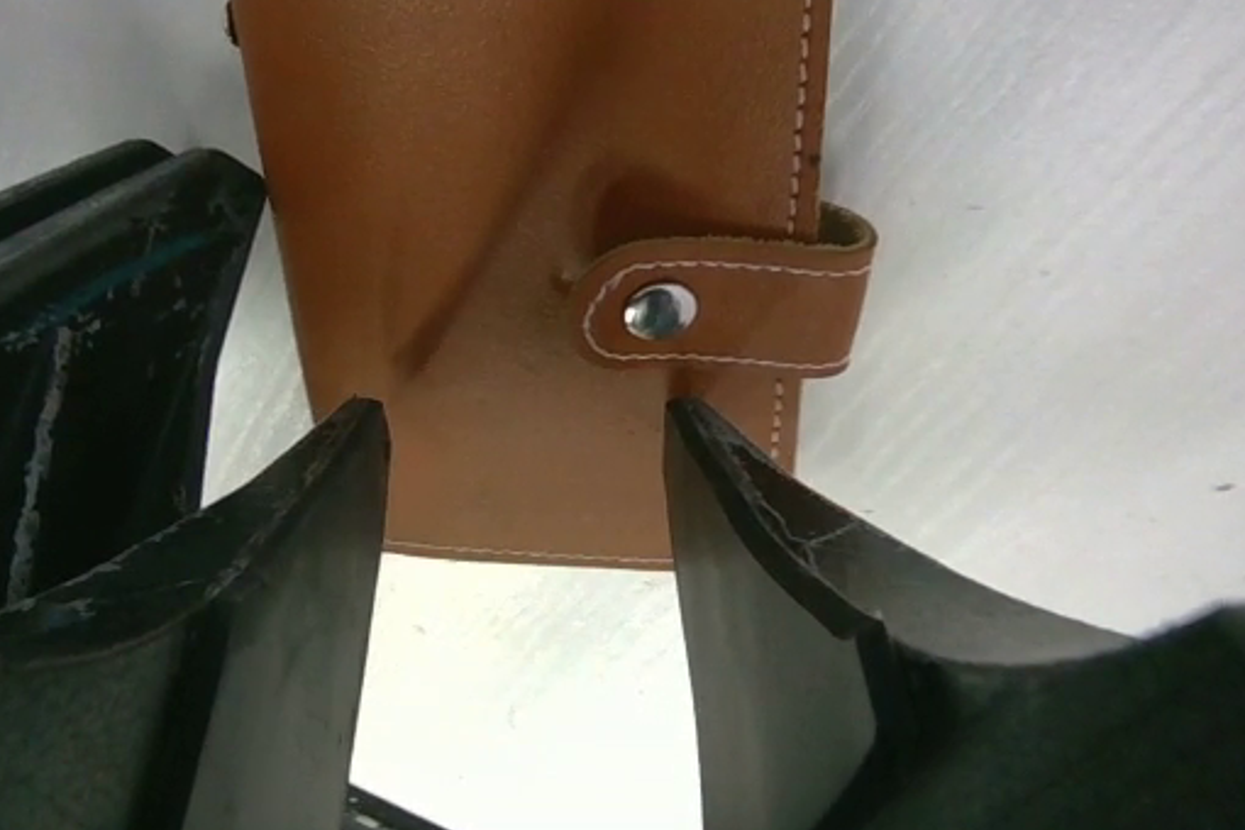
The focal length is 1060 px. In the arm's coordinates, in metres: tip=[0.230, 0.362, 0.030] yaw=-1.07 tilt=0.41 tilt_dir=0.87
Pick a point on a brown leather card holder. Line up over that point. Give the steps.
Brown leather card holder: at (533, 57)
Spot straight below the gripper: (524, 402)
Offset right in the picture ≈ 0.001 m
Offset up in the picture ≈ 0.051 m
Picture right, in the arm's axes = (cos(yaw), sin(yaw)) = (cos(-1.07), sin(-1.07)) = (0.480, -0.877)
Picture up, in the arm's axes = (-sin(yaw), cos(yaw)) = (0.877, 0.480)
Move = offset right * picture right + offset up * picture up = 0.001 * (0.480, -0.877) + 0.051 * (0.877, 0.480) = (0.045, 0.024) m
Target = tip + move = (0.230, 0.362) + (0.045, 0.024) = (0.275, 0.386) m
Distance to move = sqrt(0.045^2 + 0.024^2) = 0.051 m
Lined up before the move (within 0.02 m)? 0.051 >= 0.02, so no
